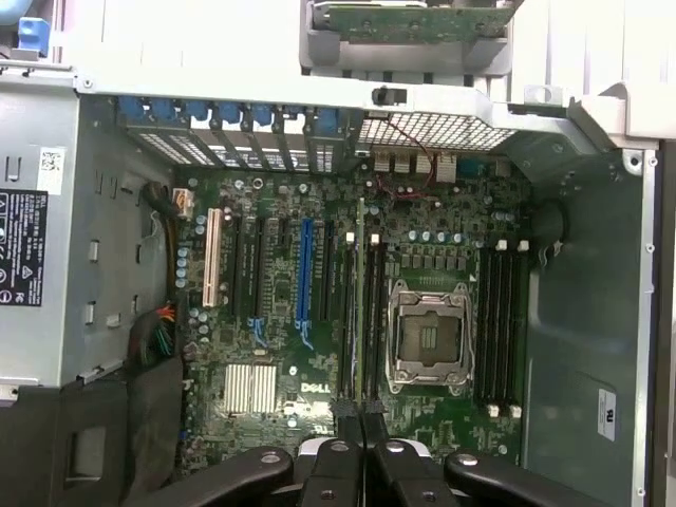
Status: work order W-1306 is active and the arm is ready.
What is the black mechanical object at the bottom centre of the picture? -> A robot gripper
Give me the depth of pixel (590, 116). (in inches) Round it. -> 10 inches
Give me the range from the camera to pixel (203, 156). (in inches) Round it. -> 13 inches
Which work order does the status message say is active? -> W-1306
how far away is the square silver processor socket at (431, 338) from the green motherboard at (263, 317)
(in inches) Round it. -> 6 inches
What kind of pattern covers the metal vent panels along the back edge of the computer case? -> They have a mesh pattern of many small holes.
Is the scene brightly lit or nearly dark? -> Brightly lit
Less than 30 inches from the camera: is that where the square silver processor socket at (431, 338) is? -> Yes
